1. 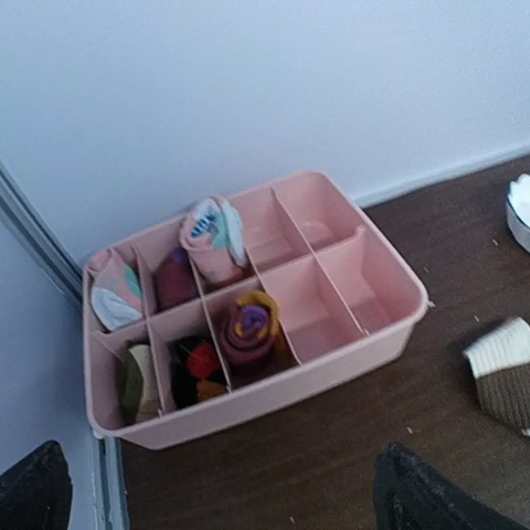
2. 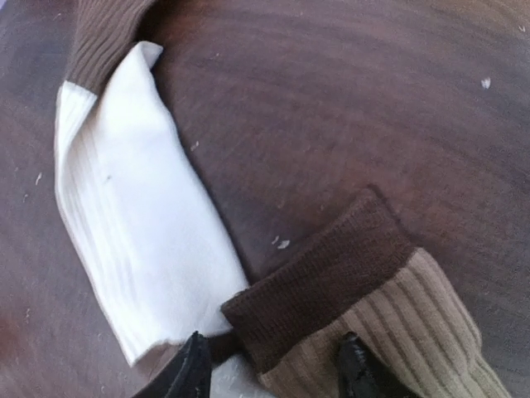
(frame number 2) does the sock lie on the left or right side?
Right

